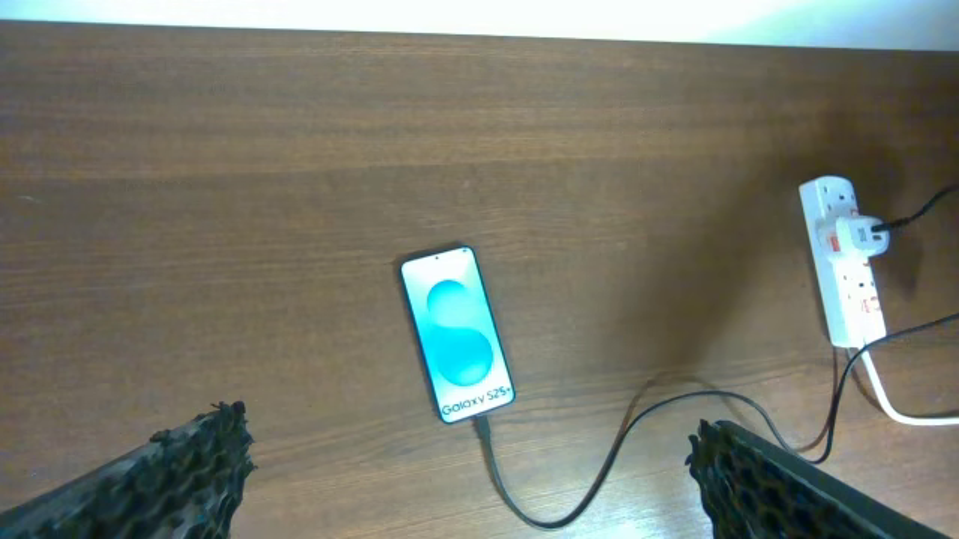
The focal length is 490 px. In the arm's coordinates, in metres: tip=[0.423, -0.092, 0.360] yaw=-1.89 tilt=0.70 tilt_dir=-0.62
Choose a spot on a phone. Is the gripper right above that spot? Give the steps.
Phone: at (468, 372)
Where the gripper would land: (379, 386)
Gap right in the image ≈ 0.082 m
Gap up in the image ≈ 0.014 m
Image right, in the arm's axes = (cos(yaw), sin(yaw)) = (cos(-1.89), sin(-1.89)) = (-0.314, -0.949)
Image up, in the arm's axes = (-sin(yaw), cos(yaw)) = (0.949, -0.314)
Move = gap right · image right + gap up · image up = 0.082 · (-0.314, -0.949) + 0.014 · (0.949, -0.314) = (-0.012, -0.082) m
Goal = tip + move = (0.423, -0.092) + (-0.012, -0.082) = (0.411, -0.174) m
Distance to move = √((-0.012)² + (-0.082)²) = 0.083 m
Lined up (within 0.02 m)? 0.083 ≥ 0.02, so no
